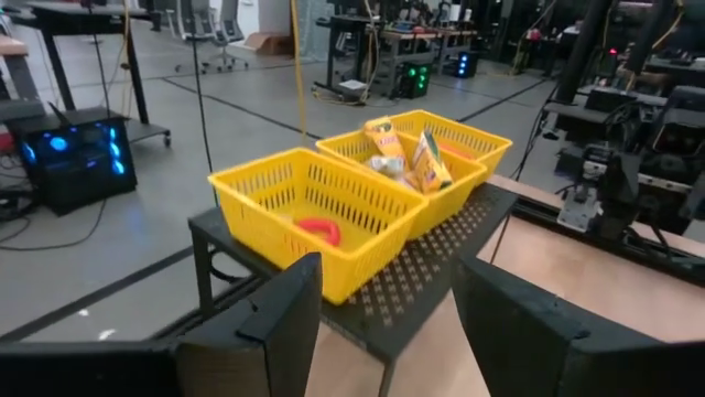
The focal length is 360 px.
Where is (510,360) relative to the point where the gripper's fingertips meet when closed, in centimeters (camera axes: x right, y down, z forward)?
(2.2, 1.4, -3.6)

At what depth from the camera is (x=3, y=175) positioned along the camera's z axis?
207.5 centimetres

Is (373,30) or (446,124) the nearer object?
(446,124)

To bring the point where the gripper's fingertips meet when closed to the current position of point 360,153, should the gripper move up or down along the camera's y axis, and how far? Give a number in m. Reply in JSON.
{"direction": "up", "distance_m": 0.078}

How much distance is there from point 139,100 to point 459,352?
320.5 centimetres

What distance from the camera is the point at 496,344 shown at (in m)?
0.080

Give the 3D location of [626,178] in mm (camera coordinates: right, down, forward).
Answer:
(333, -30, 435)

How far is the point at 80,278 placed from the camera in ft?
5.159

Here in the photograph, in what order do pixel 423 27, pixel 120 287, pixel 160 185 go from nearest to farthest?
pixel 120 287 → pixel 160 185 → pixel 423 27

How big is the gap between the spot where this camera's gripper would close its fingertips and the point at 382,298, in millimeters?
171

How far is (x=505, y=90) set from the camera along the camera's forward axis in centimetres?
516.4

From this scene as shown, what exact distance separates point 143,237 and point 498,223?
6.378 ft

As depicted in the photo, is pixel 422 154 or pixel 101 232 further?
pixel 101 232

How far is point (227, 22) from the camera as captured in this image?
5241 millimetres

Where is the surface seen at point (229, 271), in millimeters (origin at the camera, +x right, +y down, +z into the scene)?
(-570, 315, 1613)

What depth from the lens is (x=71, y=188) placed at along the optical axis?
6.544 feet

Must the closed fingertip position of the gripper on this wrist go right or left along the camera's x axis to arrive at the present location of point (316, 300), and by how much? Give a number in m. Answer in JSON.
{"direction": "left", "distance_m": 0.020}

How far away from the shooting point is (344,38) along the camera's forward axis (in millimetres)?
4870

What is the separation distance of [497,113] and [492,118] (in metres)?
0.276

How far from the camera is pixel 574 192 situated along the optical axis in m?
0.766

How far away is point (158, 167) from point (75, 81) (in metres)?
1.546

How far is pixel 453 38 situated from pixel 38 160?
205.02 inches

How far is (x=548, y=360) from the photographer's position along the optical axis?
62 millimetres

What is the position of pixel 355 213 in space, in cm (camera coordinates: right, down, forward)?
(0.0, 1.1, 34.2)

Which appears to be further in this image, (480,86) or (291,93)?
(480,86)

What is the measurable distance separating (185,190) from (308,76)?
3419 mm

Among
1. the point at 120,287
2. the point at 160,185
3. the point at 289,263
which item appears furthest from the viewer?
the point at 160,185
